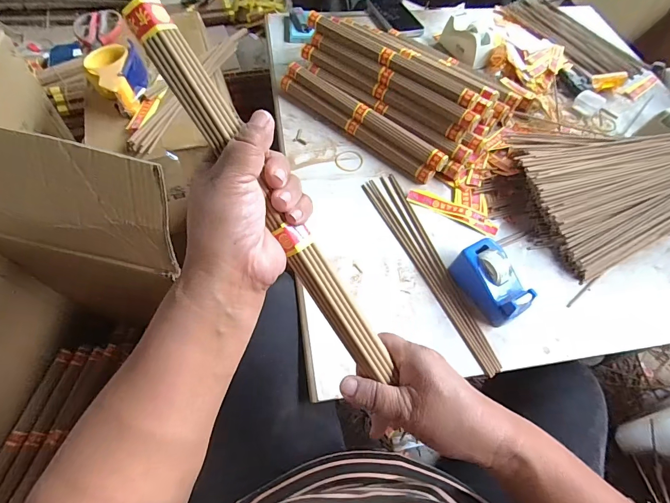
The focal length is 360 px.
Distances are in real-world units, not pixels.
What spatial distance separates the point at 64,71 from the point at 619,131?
1313 mm

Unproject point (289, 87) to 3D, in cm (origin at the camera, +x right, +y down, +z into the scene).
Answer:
(-8.0, -28.9, 64.0)

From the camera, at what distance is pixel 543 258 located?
51.1 cm

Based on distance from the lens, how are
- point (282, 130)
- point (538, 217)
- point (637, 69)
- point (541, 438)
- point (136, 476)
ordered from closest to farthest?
point (136, 476)
point (541, 438)
point (538, 217)
point (282, 130)
point (637, 69)

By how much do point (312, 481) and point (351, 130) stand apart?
0.491 m

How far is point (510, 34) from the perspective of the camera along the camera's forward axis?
80.1 cm

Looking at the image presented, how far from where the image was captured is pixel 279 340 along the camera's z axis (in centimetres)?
43.7

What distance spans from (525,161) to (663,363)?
736mm

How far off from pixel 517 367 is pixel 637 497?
380 mm

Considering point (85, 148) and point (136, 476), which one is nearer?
point (136, 476)

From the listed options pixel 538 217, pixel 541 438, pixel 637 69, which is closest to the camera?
pixel 541 438

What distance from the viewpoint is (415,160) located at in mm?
562

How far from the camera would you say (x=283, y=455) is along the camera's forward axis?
0.395 meters

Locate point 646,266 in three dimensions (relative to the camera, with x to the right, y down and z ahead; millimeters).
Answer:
(441, 22, 514)

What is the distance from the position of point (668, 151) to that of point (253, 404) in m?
0.702

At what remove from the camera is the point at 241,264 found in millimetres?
221

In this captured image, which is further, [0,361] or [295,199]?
[0,361]

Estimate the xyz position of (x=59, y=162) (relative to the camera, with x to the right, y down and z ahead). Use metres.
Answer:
(-0.314, -0.101, 0.412)

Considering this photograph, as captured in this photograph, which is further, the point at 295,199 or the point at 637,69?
the point at 637,69

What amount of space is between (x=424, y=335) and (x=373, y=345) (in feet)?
0.708

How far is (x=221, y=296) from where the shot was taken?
0.725 ft

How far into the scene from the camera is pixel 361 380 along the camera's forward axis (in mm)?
263

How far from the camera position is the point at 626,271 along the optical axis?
0.507m
